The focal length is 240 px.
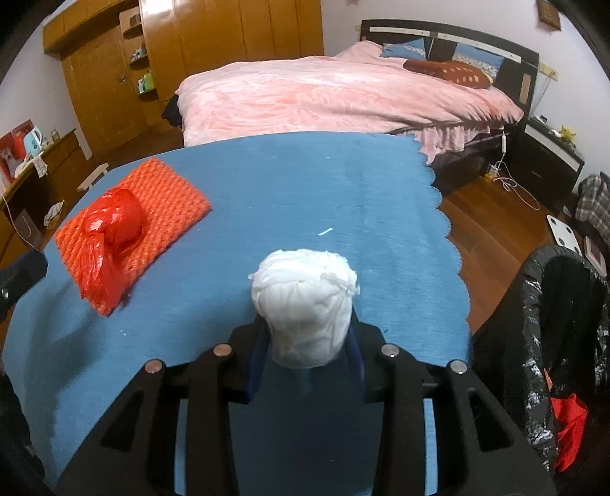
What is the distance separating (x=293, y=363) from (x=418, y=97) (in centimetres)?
80.3

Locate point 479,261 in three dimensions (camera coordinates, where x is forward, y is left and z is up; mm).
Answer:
(735, -679, -43)

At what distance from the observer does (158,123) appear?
2.243 m

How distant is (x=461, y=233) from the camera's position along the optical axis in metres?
0.830

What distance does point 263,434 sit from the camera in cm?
9.2

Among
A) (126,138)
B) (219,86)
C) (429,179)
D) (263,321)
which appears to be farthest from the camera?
(126,138)

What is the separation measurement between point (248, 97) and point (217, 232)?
441 millimetres

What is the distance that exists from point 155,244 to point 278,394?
0.505 feet

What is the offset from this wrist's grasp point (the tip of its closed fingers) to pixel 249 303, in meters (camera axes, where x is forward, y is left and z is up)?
(0.015, 0.038, 0.002)

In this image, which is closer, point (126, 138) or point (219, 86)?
point (219, 86)

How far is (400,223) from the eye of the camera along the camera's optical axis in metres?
0.182

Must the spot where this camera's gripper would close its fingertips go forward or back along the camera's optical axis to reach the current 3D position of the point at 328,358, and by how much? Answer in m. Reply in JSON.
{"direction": "back", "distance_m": 0.034}

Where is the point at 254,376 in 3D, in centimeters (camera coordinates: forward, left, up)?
(7.1, 1.8, -4.4)

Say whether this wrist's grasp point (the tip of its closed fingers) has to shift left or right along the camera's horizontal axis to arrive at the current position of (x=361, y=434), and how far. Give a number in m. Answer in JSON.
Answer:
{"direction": "right", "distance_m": 0.027}

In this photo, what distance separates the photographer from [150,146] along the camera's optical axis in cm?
196.1

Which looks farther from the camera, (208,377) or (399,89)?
(399,89)

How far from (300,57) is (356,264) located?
348.8 centimetres

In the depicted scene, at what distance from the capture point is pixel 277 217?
19.4 cm

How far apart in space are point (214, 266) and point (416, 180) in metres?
0.212

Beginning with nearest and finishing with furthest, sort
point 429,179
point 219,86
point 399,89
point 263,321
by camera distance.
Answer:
point 263,321 → point 429,179 → point 219,86 → point 399,89

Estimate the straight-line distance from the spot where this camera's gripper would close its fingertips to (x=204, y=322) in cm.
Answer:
6.9

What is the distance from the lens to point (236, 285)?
154mm

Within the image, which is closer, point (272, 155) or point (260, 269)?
point (260, 269)

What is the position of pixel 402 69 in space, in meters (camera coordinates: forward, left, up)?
(1.025, -0.590, 1.114)

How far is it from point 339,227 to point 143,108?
334.5cm

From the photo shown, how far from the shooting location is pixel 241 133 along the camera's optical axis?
0.412 m

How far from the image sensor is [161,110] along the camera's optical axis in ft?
6.983
